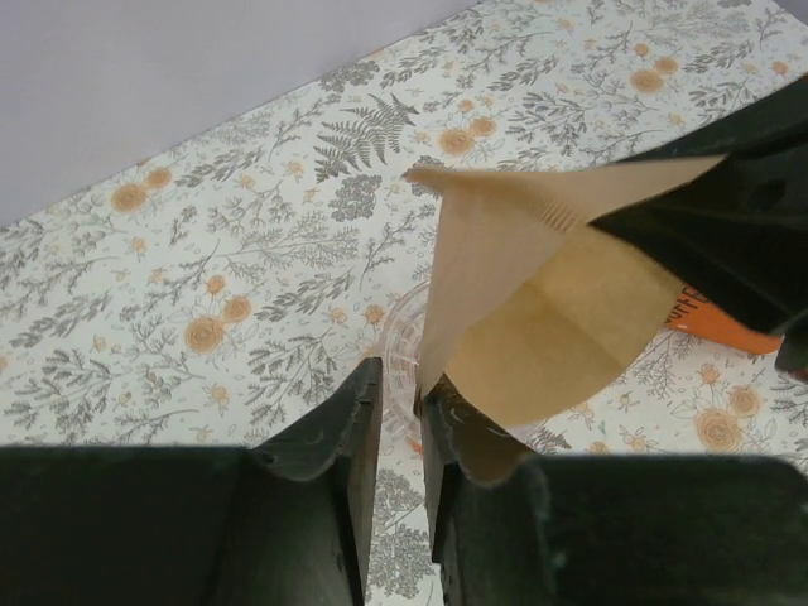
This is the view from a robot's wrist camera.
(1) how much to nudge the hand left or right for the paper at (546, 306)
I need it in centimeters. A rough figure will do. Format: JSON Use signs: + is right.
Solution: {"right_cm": 5}
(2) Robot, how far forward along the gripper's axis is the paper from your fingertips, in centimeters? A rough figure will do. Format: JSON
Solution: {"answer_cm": 3}
